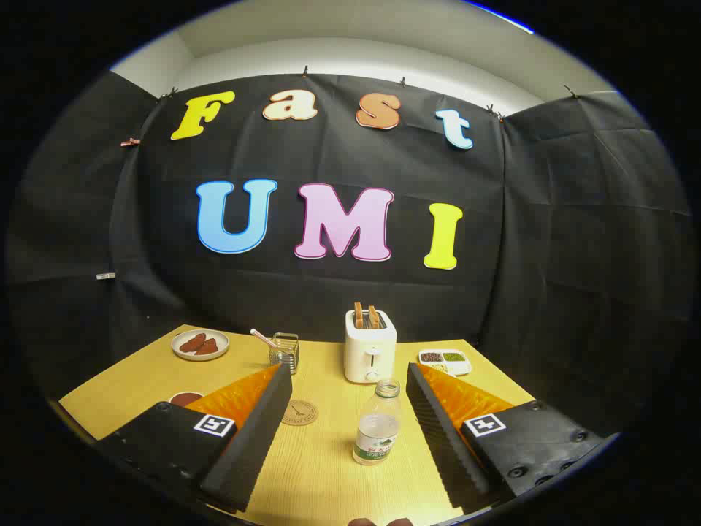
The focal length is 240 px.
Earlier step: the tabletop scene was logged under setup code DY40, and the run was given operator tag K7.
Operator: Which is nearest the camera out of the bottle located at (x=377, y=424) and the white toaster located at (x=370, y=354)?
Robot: the bottle
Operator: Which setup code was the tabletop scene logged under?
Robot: The tabletop scene was logged under setup code DY40.
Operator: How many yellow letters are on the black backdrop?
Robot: There are two yellow letters on the backdrop.
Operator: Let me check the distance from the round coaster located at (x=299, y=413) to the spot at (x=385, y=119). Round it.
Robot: 1.20 m
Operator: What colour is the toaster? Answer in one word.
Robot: White
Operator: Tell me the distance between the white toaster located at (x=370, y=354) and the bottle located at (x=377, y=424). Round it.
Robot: 0.28 m
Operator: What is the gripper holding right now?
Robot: The gripper isn't holding anything; its jaws are open.
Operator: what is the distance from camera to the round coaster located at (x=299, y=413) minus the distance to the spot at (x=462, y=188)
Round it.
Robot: -0.51 m
